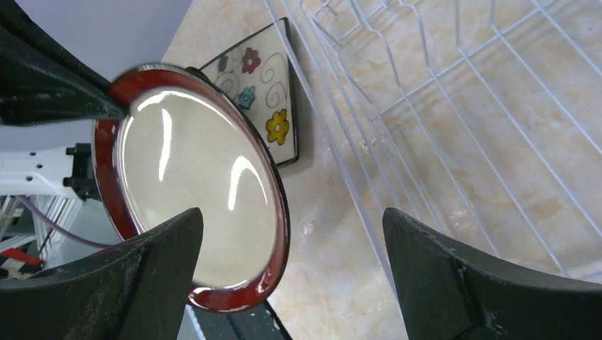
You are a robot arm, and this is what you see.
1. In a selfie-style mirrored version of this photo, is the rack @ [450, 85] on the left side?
yes
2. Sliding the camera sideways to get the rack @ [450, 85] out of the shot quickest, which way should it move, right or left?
left
